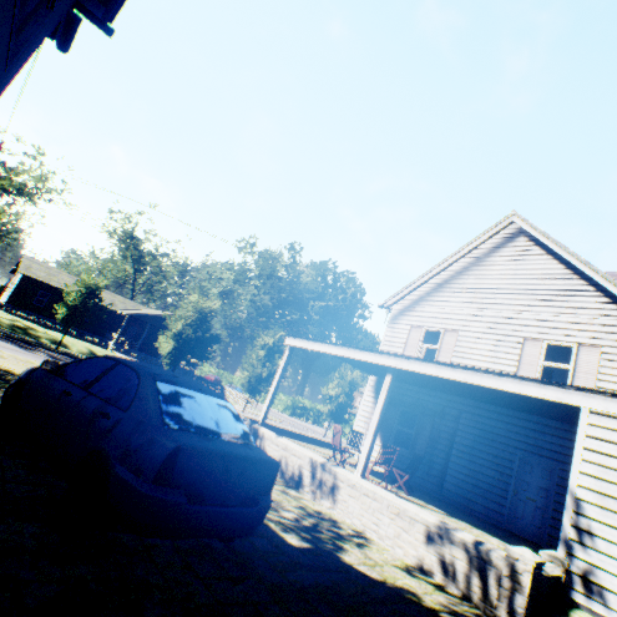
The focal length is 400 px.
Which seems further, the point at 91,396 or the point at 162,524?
the point at 91,396

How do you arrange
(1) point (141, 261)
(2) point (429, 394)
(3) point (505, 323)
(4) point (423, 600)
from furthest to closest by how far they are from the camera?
(1) point (141, 261) > (2) point (429, 394) > (3) point (505, 323) > (4) point (423, 600)

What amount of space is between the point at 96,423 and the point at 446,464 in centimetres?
1242

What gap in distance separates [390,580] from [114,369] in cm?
491

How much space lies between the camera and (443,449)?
46.9 ft

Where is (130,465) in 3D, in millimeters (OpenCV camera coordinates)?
(-1716, 1516, 4166)

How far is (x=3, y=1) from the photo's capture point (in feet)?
14.0

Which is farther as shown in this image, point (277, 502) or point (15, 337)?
point (15, 337)

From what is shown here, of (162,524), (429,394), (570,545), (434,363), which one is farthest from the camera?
(429,394)

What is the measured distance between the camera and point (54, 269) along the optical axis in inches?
1989

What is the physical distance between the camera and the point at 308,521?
24.3 feet

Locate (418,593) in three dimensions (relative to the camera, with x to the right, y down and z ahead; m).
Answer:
(1.58, 4.04, 5.79)

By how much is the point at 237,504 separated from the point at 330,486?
4.90 meters

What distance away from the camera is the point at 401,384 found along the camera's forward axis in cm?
1672

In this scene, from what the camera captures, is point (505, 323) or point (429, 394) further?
point (429, 394)

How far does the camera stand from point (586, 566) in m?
6.45

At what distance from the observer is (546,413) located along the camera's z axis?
11.4m

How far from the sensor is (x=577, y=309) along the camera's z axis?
41.6 feet

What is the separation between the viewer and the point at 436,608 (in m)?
5.48

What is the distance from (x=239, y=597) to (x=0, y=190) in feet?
141

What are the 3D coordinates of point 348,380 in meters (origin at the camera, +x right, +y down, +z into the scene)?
(3.61, 6.21, 35.04)

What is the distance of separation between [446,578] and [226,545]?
12.6ft

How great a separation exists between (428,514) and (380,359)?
4.74 metres
